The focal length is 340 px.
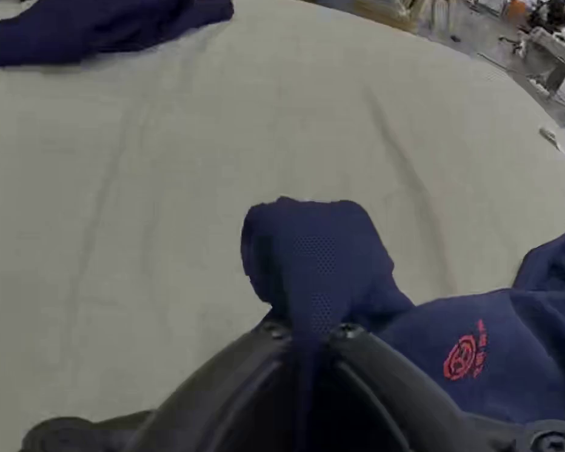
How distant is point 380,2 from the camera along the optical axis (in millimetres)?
1053

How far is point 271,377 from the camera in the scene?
86 millimetres

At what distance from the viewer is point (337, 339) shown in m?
0.09

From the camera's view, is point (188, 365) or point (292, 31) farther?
point (292, 31)

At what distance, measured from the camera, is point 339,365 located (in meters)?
0.09

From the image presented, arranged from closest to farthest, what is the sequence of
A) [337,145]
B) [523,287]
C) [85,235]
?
1. [85,235]
2. [523,287]
3. [337,145]

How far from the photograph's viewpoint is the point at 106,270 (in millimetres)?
220

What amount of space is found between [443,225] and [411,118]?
0.656 feet

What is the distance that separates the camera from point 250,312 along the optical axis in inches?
9.01

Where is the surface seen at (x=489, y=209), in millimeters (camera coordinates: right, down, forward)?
(244, -11, 361)

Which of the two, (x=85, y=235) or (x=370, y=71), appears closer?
(x=85, y=235)

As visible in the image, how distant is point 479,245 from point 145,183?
0.33m

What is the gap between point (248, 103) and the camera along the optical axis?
378 millimetres

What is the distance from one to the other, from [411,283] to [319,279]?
0.19 m

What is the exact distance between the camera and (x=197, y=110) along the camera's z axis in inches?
13.66

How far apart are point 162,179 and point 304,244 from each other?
0.657ft

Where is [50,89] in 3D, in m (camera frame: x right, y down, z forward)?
(-0.267, -0.139, 0.312)

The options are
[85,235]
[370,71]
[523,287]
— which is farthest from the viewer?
[370,71]

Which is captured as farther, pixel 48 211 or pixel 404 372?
pixel 48 211

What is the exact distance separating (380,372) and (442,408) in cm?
1.8

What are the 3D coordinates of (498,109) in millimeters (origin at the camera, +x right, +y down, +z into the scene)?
(446, -224, 586)

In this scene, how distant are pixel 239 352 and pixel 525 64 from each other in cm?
465.3

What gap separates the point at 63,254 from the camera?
216mm
